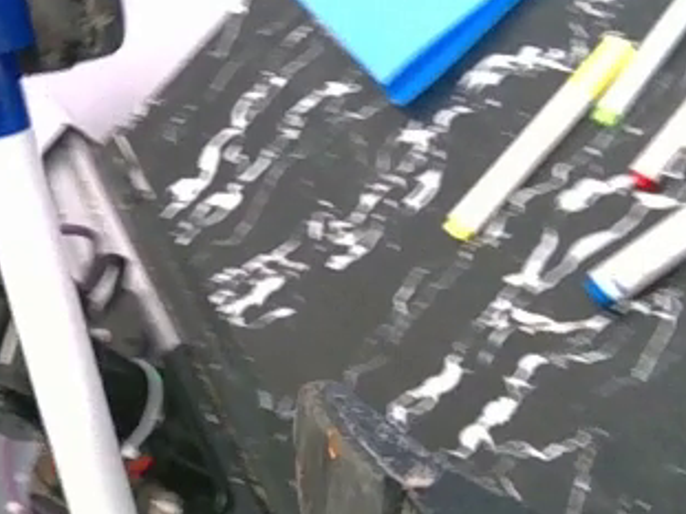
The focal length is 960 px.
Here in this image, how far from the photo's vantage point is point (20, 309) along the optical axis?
127 millimetres

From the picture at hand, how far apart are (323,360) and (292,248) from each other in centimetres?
8.4

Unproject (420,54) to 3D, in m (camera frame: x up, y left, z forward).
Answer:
(0.114, -0.040, 0.562)

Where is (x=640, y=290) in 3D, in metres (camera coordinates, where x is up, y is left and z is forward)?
(-0.015, -0.124, 0.439)

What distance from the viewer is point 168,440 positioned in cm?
54.1

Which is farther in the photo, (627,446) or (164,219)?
(164,219)

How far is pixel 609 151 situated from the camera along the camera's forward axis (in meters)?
0.482

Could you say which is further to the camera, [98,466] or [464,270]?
[464,270]

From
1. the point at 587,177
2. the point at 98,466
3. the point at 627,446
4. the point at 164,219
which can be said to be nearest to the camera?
the point at 98,466

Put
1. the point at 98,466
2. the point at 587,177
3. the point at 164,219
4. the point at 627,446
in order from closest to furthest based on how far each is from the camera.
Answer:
the point at 98,466
the point at 627,446
the point at 587,177
the point at 164,219

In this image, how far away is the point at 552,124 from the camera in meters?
0.499

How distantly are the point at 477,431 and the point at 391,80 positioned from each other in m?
0.217

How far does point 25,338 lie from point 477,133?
427 millimetres

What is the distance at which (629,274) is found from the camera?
43.1cm

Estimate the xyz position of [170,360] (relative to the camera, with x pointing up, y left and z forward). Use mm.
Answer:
(-64, 107, 583)

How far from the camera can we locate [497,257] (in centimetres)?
48.8

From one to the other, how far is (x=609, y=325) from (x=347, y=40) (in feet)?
0.831

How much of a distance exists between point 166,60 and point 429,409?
1.375 ft

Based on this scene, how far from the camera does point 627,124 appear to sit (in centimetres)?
48.4

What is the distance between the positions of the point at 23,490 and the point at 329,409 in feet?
1.716

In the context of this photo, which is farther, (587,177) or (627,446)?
(587,177)

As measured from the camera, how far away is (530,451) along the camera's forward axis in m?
0.429

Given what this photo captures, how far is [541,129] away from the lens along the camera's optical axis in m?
0.502
